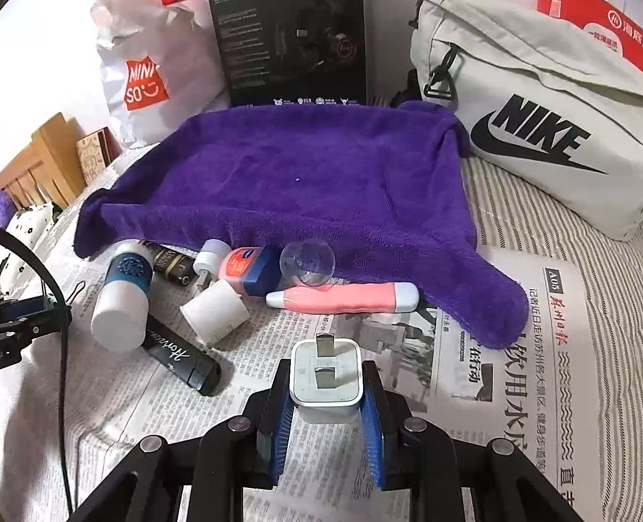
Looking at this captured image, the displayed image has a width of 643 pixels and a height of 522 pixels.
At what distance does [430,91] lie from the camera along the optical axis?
24.7 cm

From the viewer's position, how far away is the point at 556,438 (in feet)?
0.32

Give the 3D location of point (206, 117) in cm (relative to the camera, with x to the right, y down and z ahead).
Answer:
(-15.8, -20.2, 34.8)

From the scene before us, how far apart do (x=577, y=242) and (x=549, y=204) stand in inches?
2.08

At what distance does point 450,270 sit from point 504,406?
0.265 feet

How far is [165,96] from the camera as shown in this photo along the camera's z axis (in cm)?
33.1

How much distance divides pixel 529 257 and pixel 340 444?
7.09 inches

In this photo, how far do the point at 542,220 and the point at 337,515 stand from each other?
276 mm

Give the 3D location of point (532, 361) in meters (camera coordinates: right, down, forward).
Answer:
(0.123, 0.055, 0.130)

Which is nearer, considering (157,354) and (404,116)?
(157,354)

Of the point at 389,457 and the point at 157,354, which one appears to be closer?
the point at 389,457

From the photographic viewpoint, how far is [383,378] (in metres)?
0.14

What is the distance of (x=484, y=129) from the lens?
9.46 inches

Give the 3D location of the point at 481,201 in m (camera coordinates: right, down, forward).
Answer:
(0.142, -0.057, 0.230)

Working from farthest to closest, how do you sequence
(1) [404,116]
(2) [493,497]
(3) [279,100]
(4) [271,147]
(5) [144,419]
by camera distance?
(3) [279,100]
(4) [271,147]
(1) [404,116]
(5) [144,419]
(2) [493,497]

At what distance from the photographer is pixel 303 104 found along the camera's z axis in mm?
312

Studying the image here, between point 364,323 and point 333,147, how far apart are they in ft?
0.67

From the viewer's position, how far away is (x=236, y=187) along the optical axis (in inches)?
10.29

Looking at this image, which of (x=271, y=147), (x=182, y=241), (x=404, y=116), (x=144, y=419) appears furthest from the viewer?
(x=271, y=147)

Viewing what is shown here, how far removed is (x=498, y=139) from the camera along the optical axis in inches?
9.24

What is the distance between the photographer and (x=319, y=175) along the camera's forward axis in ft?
0.85

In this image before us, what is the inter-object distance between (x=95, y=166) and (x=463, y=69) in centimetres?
89.7
